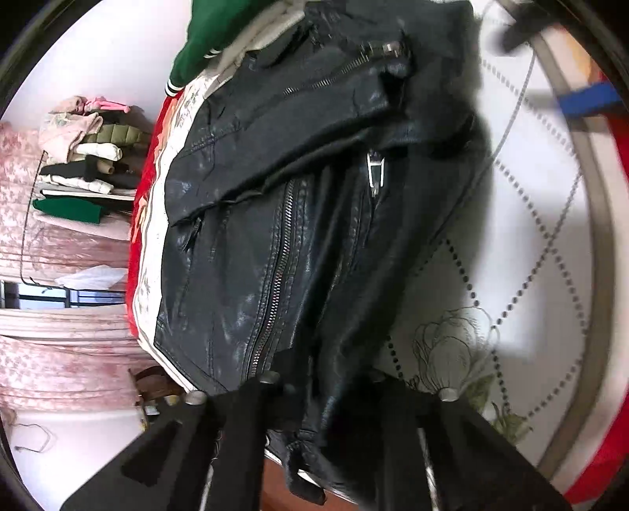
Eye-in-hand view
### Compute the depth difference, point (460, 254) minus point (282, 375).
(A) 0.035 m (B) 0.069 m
A

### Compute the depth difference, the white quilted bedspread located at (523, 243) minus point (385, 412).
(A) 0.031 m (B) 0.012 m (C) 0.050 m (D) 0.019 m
A

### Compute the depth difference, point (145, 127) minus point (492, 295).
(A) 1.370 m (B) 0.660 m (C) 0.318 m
A

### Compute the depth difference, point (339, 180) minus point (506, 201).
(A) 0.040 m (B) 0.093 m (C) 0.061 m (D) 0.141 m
A

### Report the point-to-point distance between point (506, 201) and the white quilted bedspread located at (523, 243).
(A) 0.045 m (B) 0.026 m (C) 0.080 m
B

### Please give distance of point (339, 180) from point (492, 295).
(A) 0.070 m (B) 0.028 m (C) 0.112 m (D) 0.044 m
C

